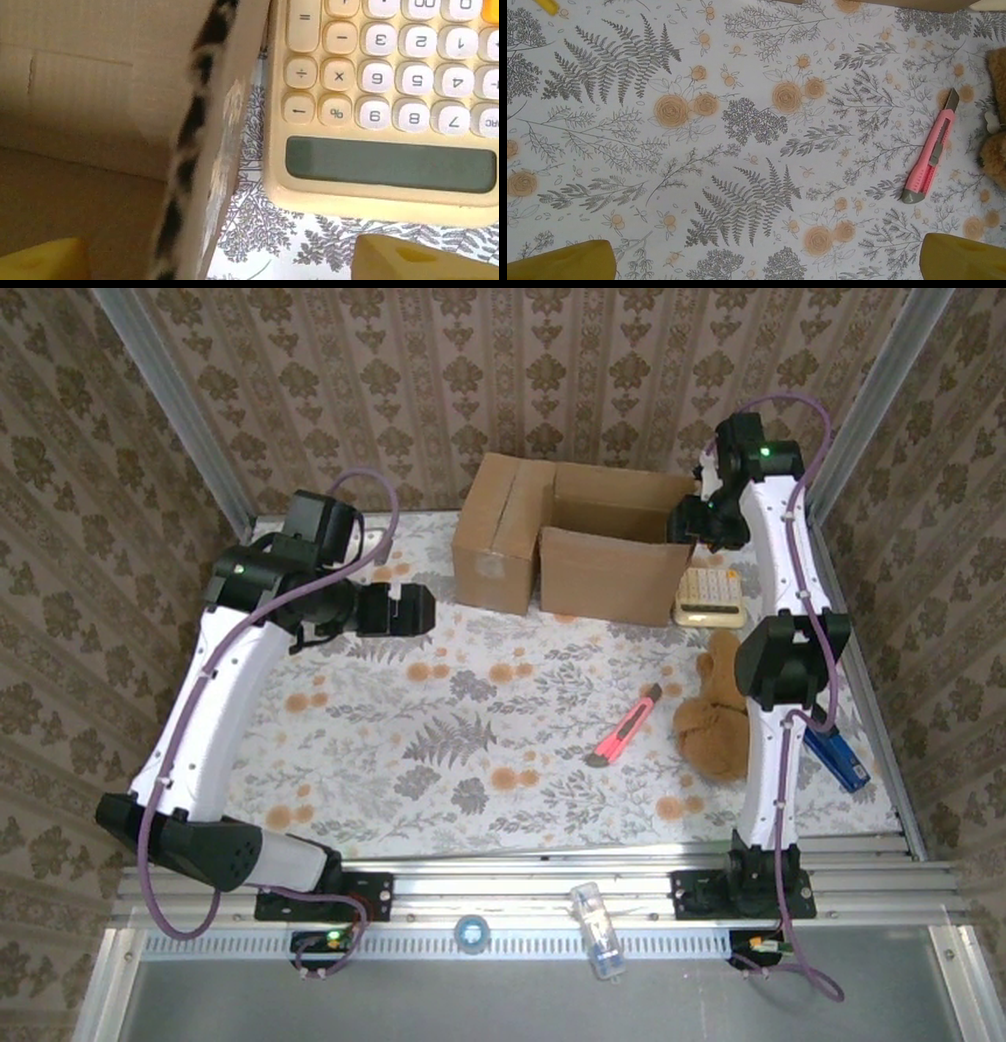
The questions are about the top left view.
end effector tip to the cream calculator located at column 400, row 90 distance: 16.3 centimetres
lateral correction for the box located at column 13, row 74: left
the box located at column 13, row 74 z-depth: 27.9 centimetres
